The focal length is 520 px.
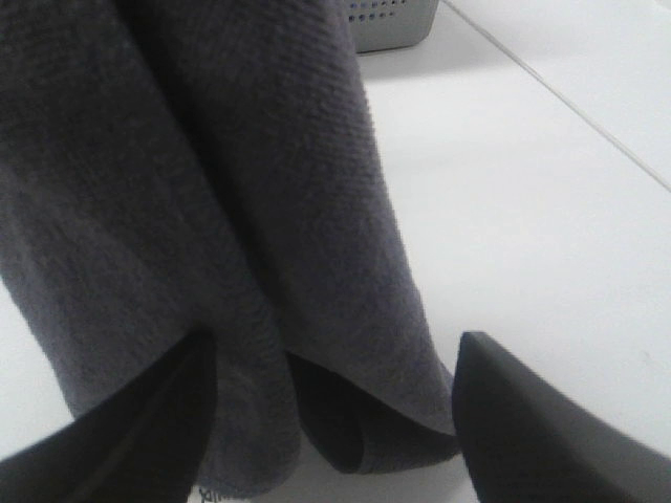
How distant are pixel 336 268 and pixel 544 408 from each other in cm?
4.5

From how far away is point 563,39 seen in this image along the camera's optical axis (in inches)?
17.19

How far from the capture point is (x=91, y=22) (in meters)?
0.08

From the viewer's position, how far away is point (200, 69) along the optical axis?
8.3cm

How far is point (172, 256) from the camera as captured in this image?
103 millimetres

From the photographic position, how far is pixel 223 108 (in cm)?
8.6

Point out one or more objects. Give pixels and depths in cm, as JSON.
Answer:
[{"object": "towel", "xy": [210, 210], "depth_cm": 9.9}]

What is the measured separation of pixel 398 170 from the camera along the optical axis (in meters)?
0.32

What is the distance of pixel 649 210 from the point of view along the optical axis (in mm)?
303

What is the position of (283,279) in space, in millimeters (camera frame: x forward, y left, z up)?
(110, 11, -10)

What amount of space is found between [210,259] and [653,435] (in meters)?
0.20

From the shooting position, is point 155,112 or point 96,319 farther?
point 96,319

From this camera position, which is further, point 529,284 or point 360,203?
point 529,284

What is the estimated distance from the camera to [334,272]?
0.11m

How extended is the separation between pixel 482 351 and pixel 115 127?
0.261 feet

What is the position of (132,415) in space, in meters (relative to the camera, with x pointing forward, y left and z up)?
(0.081, 0.031, -0.028)

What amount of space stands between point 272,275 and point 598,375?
18.2cm

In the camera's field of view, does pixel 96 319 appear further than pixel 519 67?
No
